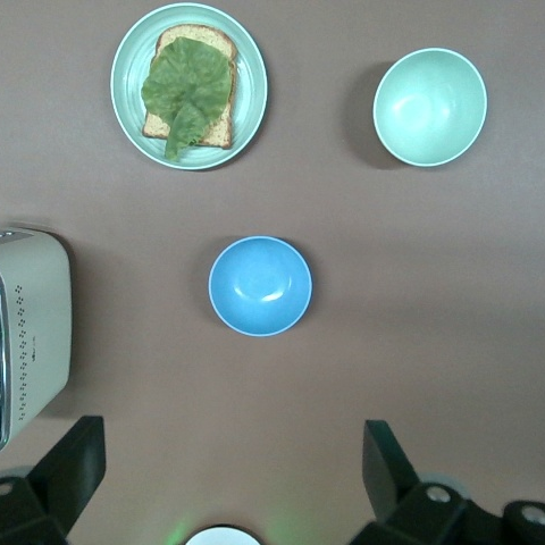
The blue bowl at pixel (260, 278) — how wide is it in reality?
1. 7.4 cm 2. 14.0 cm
2. 14.0 cm
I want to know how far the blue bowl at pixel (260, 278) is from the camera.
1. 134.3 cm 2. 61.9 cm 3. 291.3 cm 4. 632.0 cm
2. 61.9 cm
